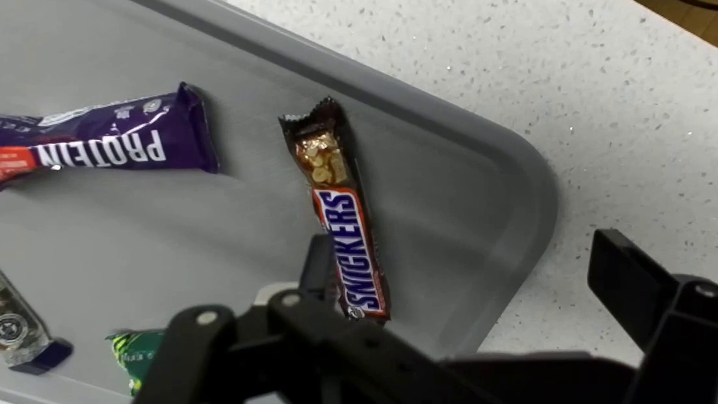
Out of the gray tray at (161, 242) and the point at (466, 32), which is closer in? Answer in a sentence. The point at (466, 32) is the nearer one.
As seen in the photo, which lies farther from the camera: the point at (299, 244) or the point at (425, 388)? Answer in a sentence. The point at (299, 244) sits farther back.
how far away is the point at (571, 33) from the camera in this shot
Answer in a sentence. Its depth is about 23.5 centimetres.
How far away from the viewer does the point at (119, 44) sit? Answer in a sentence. It's 24.5 centimetres away.
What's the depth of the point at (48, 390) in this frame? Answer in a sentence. It's 33.8 centimetres away.
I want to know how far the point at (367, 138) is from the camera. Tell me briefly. 26.1 centimetres, roughly.
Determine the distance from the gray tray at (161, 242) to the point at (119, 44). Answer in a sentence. I'd say 11.6 centimetres.
